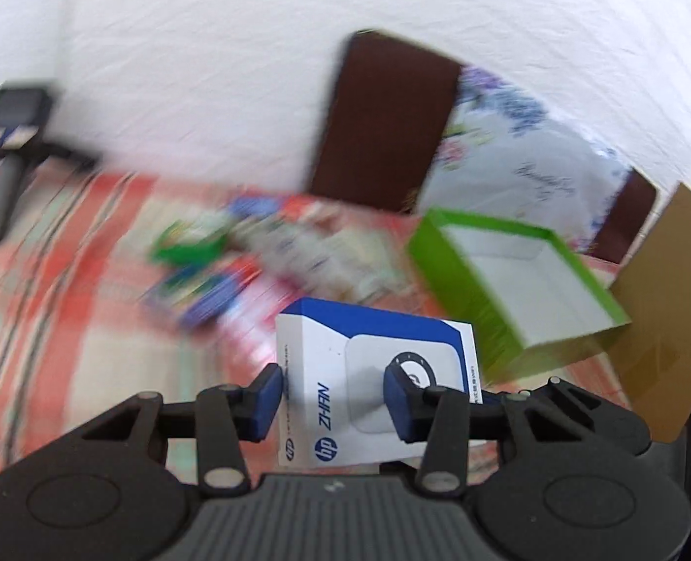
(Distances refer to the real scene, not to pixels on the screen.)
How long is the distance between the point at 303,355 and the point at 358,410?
33 mm

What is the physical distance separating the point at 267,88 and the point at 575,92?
0.51 meters

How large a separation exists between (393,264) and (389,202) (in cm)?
14.7

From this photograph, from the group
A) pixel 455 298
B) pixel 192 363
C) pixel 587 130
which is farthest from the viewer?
pixel 587 130

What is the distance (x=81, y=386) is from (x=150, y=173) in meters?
0.35

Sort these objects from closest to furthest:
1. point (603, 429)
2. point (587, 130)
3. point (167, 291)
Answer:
point (603, 429) → point (167, 291) → point (587, 130)

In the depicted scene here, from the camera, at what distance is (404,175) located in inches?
20.57

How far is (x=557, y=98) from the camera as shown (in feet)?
1.62

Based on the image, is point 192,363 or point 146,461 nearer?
point 146,461

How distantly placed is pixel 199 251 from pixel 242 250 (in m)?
0.04

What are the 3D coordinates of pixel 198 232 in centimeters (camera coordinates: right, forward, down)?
(-13.6, 32.1, -4.5)

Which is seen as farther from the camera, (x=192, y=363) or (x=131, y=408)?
(x=192, y=363)

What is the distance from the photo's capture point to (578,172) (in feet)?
1.88

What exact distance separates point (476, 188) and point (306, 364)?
50.9cm

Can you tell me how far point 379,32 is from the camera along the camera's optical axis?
387 mm

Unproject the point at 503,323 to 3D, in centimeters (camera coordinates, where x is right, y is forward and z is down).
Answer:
(14.3, 31.0, 3.8)

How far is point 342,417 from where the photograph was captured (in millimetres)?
138

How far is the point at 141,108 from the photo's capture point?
0.39 meters

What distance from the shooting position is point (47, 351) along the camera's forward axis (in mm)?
208

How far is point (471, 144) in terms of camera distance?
50.1 cm

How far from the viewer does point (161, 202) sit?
1.284ft

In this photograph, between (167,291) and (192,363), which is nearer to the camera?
(192,363)

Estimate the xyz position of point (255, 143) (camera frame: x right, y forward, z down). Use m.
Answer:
(-0.121, 0.467, -0.186)
